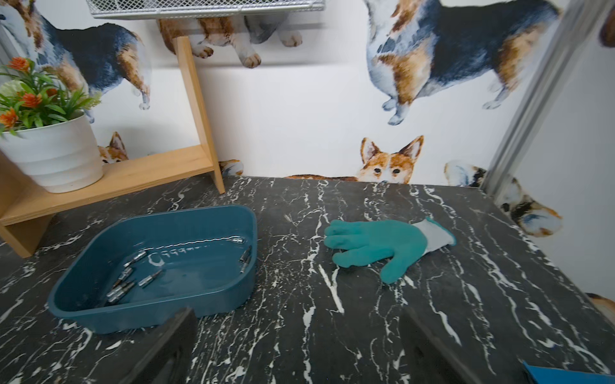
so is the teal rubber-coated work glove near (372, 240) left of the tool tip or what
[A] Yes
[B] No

B

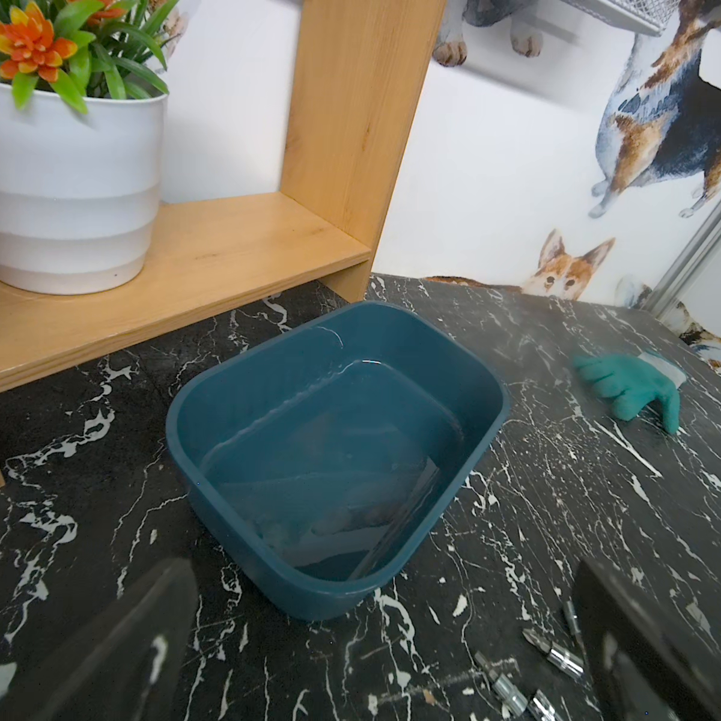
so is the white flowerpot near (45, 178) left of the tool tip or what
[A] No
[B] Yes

B

